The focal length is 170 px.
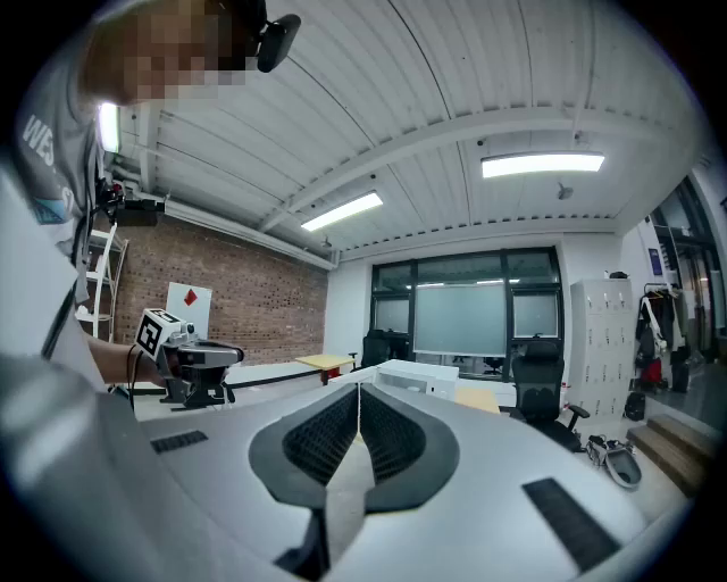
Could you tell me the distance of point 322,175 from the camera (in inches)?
69.54

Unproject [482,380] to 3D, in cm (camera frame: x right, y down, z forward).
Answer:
(207.7, 140.5, 244.8)

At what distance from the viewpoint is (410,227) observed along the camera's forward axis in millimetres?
2819

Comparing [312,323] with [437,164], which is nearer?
[437,164]

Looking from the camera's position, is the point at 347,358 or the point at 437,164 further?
the point at 347,358

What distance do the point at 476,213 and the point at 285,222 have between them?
10.051ft

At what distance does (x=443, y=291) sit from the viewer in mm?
3058

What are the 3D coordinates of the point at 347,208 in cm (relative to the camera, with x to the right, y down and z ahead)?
(-15.8, -102.7, 185.3)

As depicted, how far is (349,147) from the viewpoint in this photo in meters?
1.39

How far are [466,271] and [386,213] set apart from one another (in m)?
1.84

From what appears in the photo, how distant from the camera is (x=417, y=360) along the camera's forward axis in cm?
320.9

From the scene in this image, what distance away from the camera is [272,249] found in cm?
303.7

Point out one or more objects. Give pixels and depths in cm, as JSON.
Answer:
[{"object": "microwave", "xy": [417, 373], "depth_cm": 87.1}]

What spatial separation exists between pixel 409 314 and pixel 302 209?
2.63m

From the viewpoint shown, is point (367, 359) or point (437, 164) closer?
point (437, 164)

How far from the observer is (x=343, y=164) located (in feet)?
5.23

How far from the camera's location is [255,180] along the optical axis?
1.74 m

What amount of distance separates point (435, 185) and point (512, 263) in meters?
2.02
